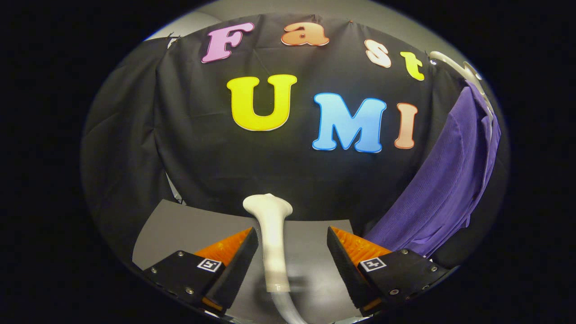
Question: closer one? the spot at pixel column 258, row 95 / the spot at pixel column 339, row 213
a: the spot at pixel column 339, row 213
b: the spot at pixel column 258, row 95
Answer: b

Question: Which lies at the greater depth: the spot at pixel column 334, row 114 or the spot at pixel column 293, row 196?
a: the spot at pixel column 334, row 114
b: the spot at pixel column 293, row 196
Answer: b

Question: Can you tell if the spot at pixel column 363, row 165 is closer to the camera than the spot at pixel column 371, row 81?
a: No
b: Yes
Answer: a

